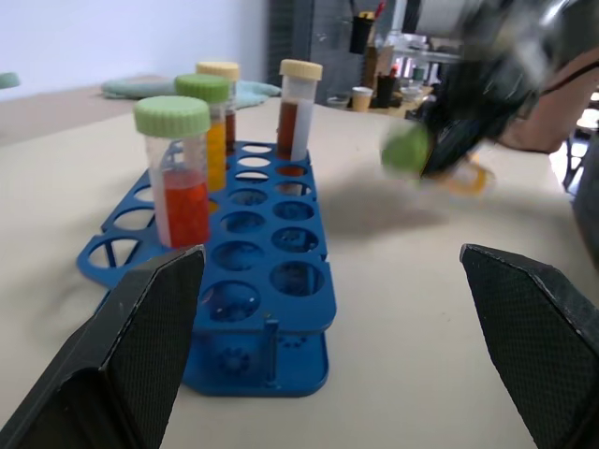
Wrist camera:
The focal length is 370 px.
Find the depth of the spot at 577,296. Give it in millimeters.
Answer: 67 millimeters.
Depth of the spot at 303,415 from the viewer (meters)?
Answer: 0.165 meters.
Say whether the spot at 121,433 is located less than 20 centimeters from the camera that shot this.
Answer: Yes.
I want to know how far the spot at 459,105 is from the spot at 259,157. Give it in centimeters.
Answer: 16.5 centimeters.
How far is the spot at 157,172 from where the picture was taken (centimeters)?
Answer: 17.7 centimeters.
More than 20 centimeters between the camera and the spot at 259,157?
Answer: Yes.
